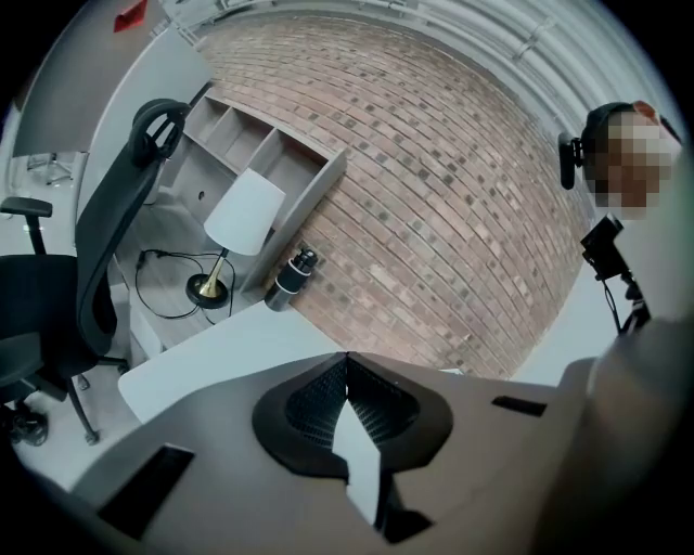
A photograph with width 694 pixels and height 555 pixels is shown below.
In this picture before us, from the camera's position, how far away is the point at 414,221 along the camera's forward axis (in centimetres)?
57.5

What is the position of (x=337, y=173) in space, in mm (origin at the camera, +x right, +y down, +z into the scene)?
(-26, -363, 535)

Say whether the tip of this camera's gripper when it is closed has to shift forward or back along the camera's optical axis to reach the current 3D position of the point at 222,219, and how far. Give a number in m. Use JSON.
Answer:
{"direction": "forward", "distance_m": 0.193}

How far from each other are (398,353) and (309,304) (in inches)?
17.47

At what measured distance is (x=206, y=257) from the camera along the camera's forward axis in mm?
522

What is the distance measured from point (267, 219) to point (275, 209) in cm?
3.4

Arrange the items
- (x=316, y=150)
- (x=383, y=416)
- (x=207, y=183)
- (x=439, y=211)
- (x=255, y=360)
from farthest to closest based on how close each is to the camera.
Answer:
(x=207, y=183), (x=439, y=211), (x=316, y=150), (x=255, y=360), (x=383, y=416)

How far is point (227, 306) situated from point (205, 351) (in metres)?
0.193

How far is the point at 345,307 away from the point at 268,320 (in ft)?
0.971

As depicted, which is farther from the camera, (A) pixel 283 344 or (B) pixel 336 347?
(B) pixel 336 347

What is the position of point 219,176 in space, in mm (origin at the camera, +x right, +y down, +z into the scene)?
(-606, -478, 607)

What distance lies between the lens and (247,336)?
406 mm

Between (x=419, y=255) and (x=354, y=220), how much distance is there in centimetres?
28.0

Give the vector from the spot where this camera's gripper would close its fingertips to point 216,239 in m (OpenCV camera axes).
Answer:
(-0.294, -0.133, 0.196)

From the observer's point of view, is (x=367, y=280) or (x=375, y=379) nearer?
(x=375, y=379)

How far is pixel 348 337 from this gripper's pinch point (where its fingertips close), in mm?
602

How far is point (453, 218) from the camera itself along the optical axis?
0.554 metres

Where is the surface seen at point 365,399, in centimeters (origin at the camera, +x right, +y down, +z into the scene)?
(1.3, 7.6, 8.6)

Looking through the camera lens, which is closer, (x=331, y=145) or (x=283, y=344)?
(x=283, y=344)

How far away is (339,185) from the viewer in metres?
0.586

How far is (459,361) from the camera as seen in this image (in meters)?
0.633

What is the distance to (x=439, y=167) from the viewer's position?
1.740ft

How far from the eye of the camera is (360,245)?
0.612 m

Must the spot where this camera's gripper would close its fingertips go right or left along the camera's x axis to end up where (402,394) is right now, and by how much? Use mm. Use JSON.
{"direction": "right", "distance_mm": 17}

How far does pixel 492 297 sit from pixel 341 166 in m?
0.821

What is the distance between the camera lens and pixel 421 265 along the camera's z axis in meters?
0.595

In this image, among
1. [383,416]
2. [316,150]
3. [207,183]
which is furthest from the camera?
[207,183]
